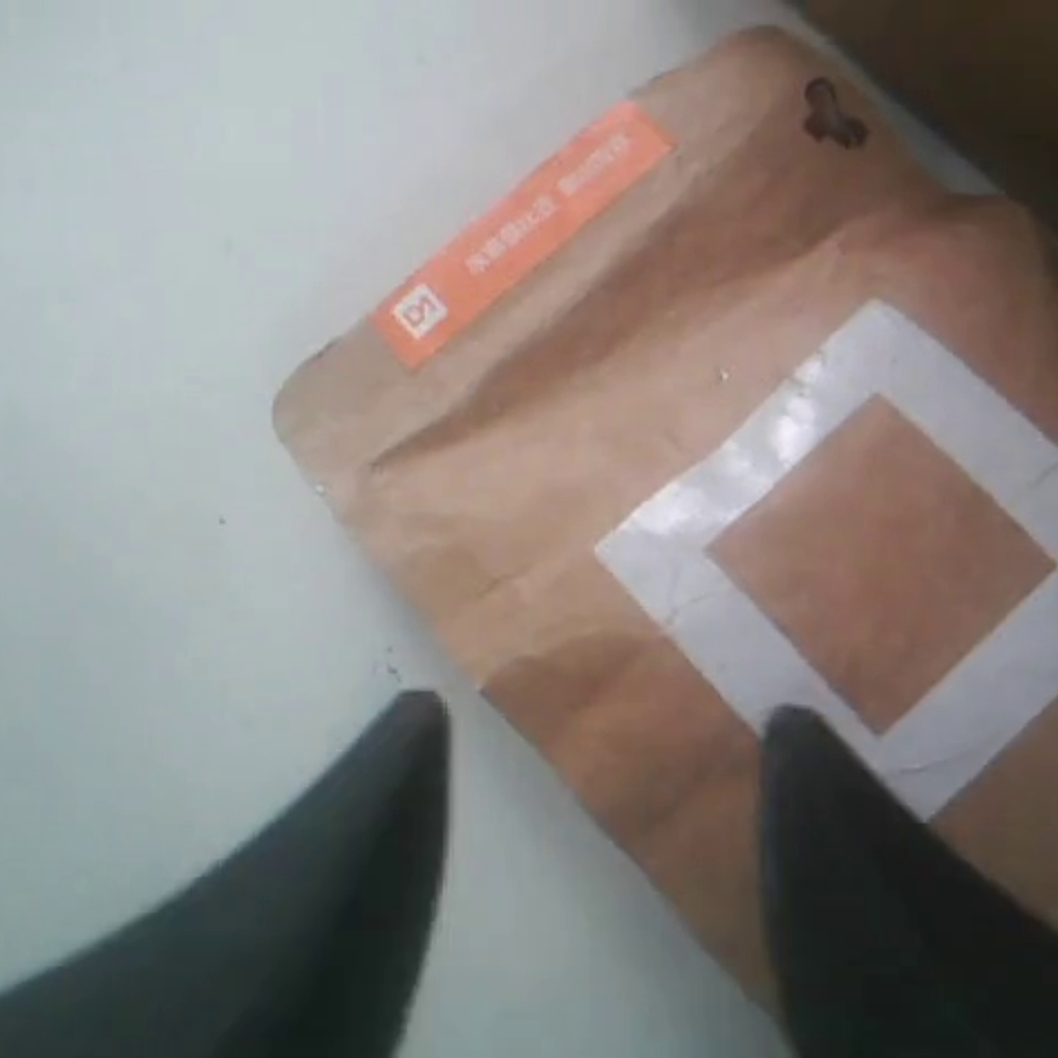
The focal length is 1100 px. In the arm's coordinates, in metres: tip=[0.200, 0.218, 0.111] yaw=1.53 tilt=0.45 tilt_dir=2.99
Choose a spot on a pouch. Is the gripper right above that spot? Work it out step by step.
Pouch: at (860, 513)
Going straight down, the gripper lands at: (583, 725)
Offset right in the picture ≈ 0.044 m
Offset up in the picture ≈ 0.033 m
Picture right, in the arm's axes = (cos(yaw), sin(yaw)) = (cos(1.53), sin(1.53)) = (0.041, 0.999)
Picture up, in the arm's axes = (-sin(yaw), cos(yaw)) = (-0.999, 0.041)
Move = offset right × picture right + offset up × picture up = 0.044 × (0.041, 0.999) + 0.033 × (-0.999, 0.041) = (-0.031, 0.045) m
Target = tip + move = (0.200, 0.218) + (-0.031, 0.045) = (0.169, 0.263) m
Distance to move = √((-0.031)² + 0.045²) = 0.055 m
Lined up (within 0.02 m)? 0.055 ≥ 0.02, so no
